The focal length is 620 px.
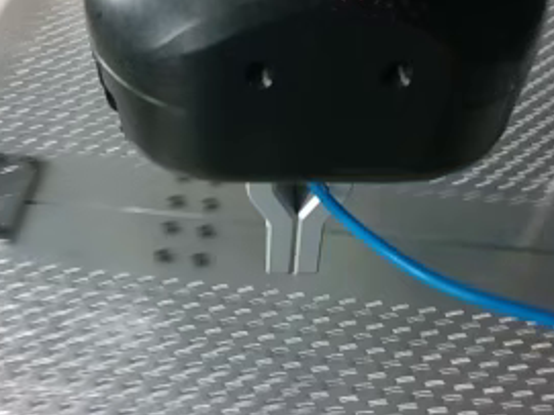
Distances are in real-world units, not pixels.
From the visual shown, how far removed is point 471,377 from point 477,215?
155mm

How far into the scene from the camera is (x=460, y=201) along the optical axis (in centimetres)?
55.5

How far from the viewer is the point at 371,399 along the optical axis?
0.431 meters

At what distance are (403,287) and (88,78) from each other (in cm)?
38.9

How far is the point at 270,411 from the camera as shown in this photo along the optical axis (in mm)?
423

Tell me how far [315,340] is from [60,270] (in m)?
0.211

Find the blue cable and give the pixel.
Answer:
[465,291]

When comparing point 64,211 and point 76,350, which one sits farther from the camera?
point 64,211

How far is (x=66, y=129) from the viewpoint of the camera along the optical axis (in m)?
0.597

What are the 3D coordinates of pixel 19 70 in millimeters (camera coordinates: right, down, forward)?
(-272, -145, 652)

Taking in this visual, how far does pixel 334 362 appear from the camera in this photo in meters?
0.449

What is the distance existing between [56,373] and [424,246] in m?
0.305

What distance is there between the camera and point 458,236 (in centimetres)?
52.9

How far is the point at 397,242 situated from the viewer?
52.3cm

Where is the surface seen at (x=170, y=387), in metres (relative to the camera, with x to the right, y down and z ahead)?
(-0.075, 0.127, 0.431)

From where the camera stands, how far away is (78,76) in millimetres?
649

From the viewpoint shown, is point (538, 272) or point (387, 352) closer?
point (387, 352)

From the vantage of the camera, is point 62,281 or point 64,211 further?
point 64,211
